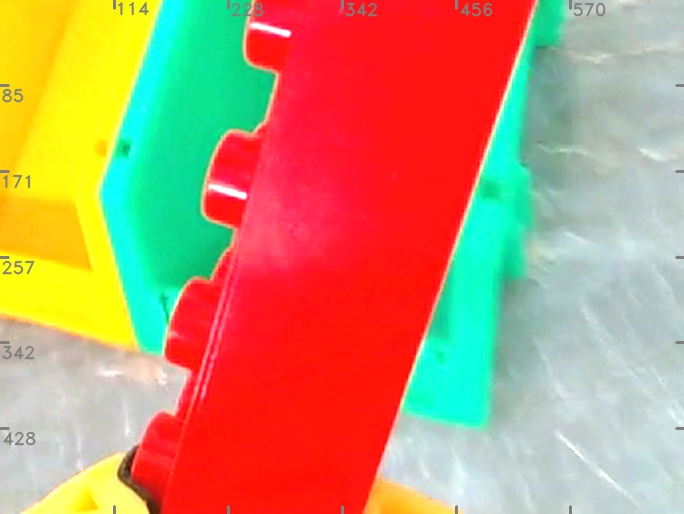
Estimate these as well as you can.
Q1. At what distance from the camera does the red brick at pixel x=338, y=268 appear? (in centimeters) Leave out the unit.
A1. 7.2

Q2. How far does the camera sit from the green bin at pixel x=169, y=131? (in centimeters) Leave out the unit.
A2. 25.0

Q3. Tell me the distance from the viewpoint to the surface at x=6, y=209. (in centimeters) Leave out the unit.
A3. 34.2

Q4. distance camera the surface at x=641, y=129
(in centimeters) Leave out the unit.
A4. 27.4

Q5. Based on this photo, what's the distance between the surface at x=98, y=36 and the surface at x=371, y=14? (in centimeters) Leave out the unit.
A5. 32.2

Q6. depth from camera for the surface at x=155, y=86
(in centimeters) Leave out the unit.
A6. 24.1

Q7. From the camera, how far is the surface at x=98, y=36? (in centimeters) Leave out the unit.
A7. 35.5

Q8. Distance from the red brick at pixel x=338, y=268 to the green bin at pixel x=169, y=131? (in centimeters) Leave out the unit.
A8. 19.1

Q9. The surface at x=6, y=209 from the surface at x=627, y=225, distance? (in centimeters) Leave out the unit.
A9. 25.9

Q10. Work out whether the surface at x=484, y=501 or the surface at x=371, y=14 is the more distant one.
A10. surface at x=484, y=501

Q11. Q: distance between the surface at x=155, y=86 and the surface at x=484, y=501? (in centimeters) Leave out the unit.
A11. 16.9

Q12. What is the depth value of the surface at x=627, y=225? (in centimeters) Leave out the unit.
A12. 26.7

